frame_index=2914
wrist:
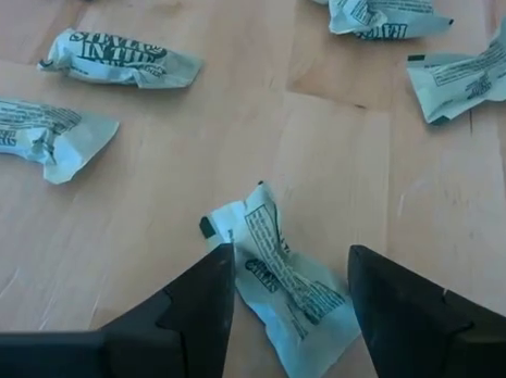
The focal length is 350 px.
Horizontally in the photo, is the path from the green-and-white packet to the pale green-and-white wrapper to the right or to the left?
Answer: Left.
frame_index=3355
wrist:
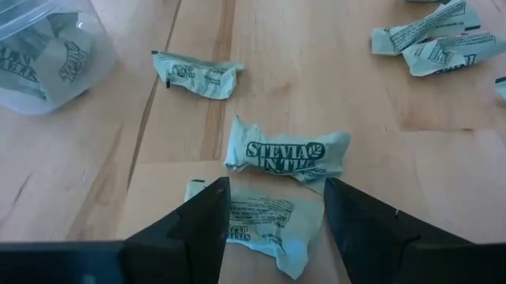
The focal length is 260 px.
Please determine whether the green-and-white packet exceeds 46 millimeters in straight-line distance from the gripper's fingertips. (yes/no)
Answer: Yes.
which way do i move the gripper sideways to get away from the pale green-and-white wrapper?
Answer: Left.
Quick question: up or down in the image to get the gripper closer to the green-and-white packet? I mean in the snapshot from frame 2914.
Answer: Up.
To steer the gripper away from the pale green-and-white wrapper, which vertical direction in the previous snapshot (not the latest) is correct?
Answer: Down.
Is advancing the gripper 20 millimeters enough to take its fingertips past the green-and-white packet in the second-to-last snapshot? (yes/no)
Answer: No.
